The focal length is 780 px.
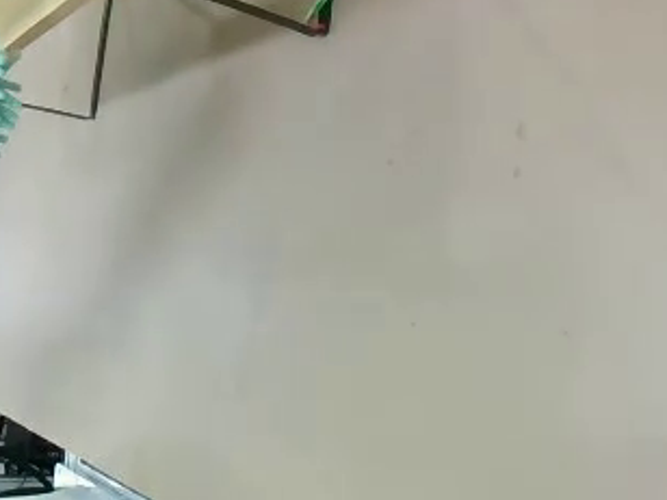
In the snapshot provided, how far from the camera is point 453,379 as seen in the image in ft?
1.395

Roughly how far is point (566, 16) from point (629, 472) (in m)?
0.236

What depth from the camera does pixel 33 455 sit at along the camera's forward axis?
263.9 centimetres

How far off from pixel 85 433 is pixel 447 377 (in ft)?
1.576

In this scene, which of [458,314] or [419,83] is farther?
[419,83]

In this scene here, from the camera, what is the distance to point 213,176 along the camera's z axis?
0.638 m

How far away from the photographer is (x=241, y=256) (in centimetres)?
59.2

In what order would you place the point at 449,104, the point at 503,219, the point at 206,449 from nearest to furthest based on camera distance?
the point at 503,219
the point at 449,104
the point at 206,449

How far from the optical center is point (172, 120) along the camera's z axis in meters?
0.704

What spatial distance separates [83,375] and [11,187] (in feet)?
1.287

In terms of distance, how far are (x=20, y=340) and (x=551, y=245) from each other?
2.514 ft

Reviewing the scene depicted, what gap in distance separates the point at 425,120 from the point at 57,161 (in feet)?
1.952

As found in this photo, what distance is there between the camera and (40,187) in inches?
37.64

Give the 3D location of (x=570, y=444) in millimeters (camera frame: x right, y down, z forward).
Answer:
(118, 93, 364)

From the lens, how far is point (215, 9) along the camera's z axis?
672mm

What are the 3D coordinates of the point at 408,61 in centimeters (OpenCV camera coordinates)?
(4.8, -11.9, 48.4)

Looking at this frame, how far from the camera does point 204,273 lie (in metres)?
0.631

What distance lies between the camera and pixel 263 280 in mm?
569

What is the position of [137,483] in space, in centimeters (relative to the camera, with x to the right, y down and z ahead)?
(-17.8, 21.2, 67.2)

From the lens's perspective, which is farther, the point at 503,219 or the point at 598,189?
the point at 503,219

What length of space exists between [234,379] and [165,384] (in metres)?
0.105

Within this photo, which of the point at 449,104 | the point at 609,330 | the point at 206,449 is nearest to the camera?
the point at 609,330

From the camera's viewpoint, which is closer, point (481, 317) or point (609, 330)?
point (609, 330)
